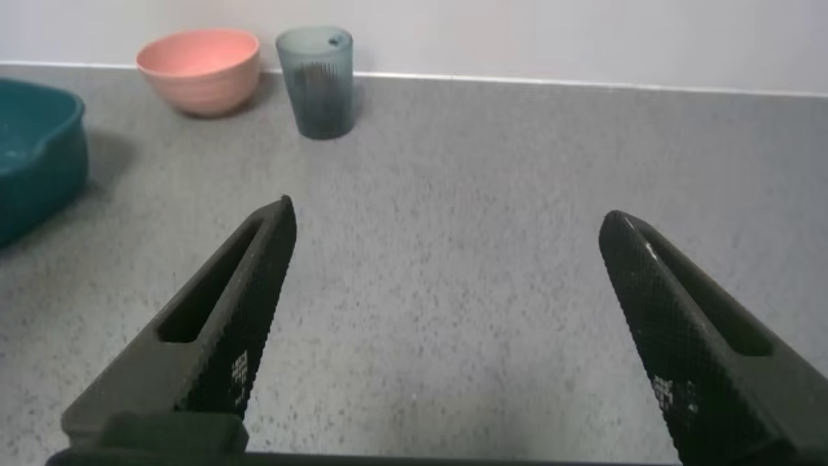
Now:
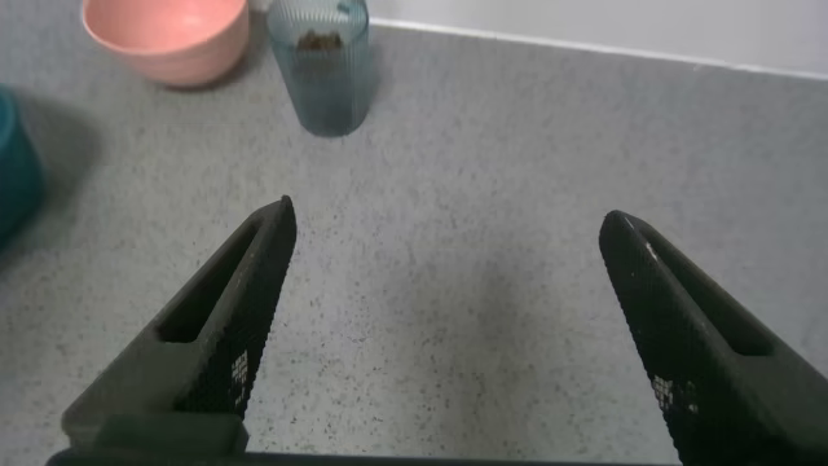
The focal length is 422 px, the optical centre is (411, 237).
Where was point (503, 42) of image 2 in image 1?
[459, 81]
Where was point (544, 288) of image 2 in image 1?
[509, 222]
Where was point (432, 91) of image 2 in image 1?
[405, 110]
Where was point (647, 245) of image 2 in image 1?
on the gripper
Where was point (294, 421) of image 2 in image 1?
[300, 320]
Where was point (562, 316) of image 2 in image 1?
[527, 239]
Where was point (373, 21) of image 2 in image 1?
[355, 74]
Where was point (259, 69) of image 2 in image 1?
[266, 104]
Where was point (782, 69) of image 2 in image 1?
[676, 86]
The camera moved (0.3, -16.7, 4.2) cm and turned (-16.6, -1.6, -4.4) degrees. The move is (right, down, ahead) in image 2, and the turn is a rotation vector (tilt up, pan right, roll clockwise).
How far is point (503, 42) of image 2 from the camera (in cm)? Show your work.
In image 1: (459, 81)
Lens distortion: small
Corrected for the turn = (459, 81) rotated by (16.6, 1.6, 4.4) degrees = (500, -75)
Parallax in y = -75 - 42 = -117 px
Pixels from centre = -75 - 237 = -312 px
Depth = (focal length × move down - pixels from centre × move ahead) / parallax = (422 × (-16.7) - (-312) × 4.2) / (-117) = (-7047.4 - (-1310.4)) / (-117) = -5737 / (-117) = 49.0 cm
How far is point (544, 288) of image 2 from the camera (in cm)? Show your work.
In image 1: (509, 222)
Lens distortion: small
Corrected for the turn = (509, 222) rotated by (16.6, 1.6, 4.4) degrees = (533, 103)
Parallax in y = 103 - 288 = -185 px
Pixels from centre = 103 - 237 = -134 px
Depth = (focal length × move down - pixels from centre × move ahead) / parallax = (422 × (-16.7) - (-134) × 4.2) / (-185) = (-7047.4 - (-562.8)) / (-185) = -6484.6 / (-185) = 35.1 cm
